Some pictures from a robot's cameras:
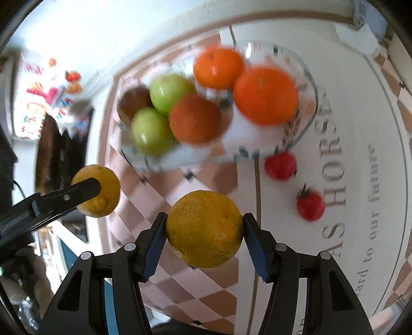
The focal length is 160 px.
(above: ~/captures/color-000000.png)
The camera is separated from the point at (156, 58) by 26.4cm.
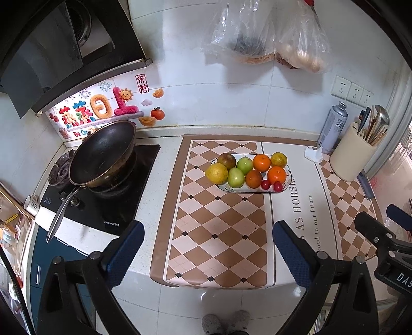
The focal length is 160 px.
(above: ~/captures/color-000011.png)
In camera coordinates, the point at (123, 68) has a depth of 35.5cm.
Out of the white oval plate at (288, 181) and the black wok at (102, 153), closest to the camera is the white oval plate.
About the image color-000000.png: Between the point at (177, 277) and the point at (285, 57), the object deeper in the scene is the point at (177, 277).
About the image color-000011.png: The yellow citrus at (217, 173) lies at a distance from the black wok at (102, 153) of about 48.6cm.
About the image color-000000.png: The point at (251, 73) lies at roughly 11.7cm from the camera.
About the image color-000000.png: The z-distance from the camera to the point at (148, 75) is 26.5cm.
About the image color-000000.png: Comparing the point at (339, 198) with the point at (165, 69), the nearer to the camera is the point at (339, 198).
